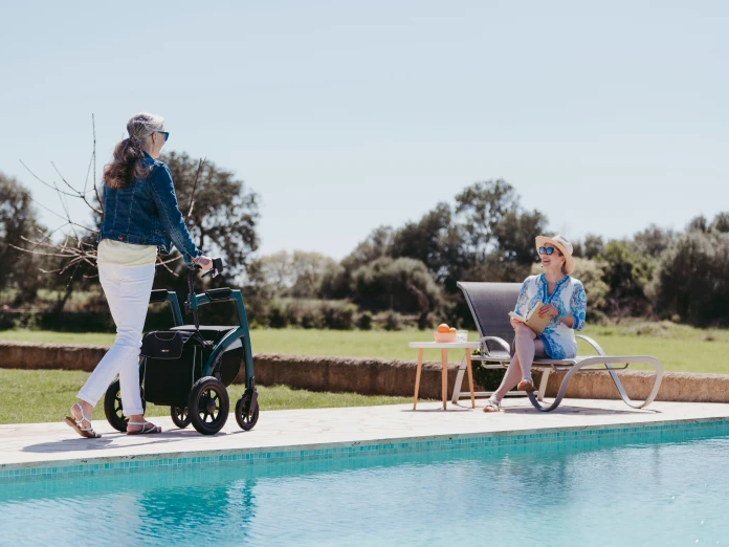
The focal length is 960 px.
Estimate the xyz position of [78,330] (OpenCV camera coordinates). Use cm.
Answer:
(-1189, 237, 3962)

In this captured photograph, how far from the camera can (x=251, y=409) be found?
225 inches

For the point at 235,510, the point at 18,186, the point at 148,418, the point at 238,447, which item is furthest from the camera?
the point at 18,186

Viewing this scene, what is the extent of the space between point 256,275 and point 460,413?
40.7 metres

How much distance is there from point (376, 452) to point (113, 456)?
1491 millimetres

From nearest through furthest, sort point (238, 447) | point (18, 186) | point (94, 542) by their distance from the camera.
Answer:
1. point (94, 542)
2. point (238, 447)
3. point (18, 186)

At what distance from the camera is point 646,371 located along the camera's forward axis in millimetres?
8193

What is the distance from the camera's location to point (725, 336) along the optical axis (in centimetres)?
3430

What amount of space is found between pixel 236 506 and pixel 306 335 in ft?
104

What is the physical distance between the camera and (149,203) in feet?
17.1

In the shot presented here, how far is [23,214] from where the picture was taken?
5044 centimetres

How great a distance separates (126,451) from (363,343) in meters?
24.5

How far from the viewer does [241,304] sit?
18.1 feet

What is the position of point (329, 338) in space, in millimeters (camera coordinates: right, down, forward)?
(-1192, 2224, 32491)

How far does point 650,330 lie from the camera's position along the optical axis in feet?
128

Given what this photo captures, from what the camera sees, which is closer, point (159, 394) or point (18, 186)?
point (159, 394)

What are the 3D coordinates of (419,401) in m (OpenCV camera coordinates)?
(0.50, 1.16, 8.66)

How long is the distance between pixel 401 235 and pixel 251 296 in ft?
82.5

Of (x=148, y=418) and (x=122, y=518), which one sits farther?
(x=148, y=418)

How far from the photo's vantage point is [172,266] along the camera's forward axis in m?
42.4

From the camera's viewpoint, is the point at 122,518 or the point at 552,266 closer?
the point at 122,518

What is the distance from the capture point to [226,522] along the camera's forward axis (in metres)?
3.82

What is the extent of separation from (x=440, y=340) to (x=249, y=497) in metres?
3.26
